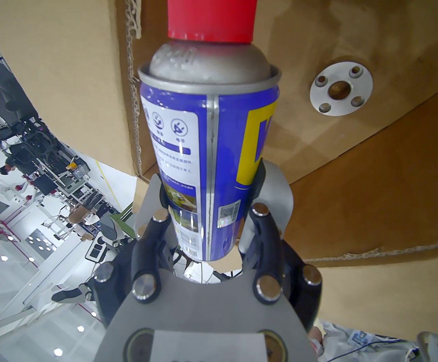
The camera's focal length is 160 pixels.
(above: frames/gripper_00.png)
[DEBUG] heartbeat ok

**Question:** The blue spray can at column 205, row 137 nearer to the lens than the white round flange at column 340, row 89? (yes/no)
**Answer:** Yes.

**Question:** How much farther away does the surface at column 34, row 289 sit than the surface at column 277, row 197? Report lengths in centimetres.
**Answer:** Approximately 357.6 centimeters.

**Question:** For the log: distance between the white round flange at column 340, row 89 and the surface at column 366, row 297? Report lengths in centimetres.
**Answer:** Approximately 20.7 centimeters.

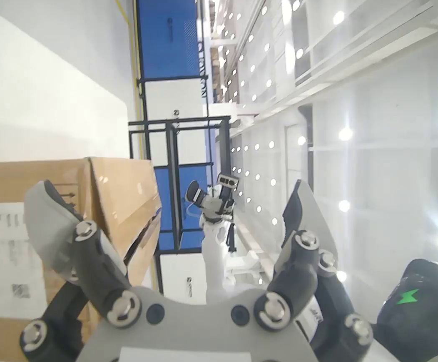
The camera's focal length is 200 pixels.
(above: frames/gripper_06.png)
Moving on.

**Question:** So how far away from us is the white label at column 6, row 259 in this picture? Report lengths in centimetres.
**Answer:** Approximately 17.7 centimeters.

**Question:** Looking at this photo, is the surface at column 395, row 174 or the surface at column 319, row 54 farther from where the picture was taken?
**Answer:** The surface at column 319, row 54.

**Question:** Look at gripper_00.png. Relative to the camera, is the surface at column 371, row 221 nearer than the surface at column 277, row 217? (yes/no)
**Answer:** No.

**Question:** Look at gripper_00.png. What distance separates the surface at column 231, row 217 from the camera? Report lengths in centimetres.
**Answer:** Approximately 10.8 centimeters.

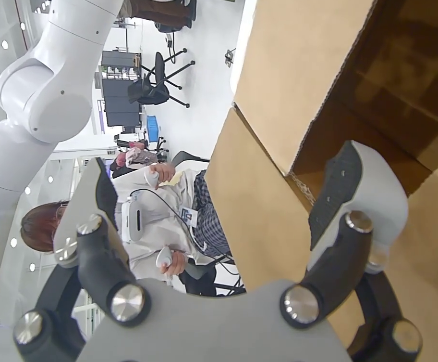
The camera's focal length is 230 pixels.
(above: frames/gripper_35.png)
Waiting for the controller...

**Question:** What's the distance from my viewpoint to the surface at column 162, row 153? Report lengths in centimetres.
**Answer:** Approximately 413.1 centimeters.

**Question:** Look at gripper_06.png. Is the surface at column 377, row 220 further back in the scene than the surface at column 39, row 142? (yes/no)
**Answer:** Yes.

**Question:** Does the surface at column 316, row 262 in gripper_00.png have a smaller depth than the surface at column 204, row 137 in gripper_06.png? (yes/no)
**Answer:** Yes.

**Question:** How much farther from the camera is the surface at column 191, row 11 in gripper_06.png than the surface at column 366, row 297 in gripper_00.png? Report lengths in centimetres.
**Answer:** 267.1 centimeters.

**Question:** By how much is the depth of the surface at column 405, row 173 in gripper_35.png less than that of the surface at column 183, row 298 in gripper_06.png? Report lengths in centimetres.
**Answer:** 331.8 centimeters.

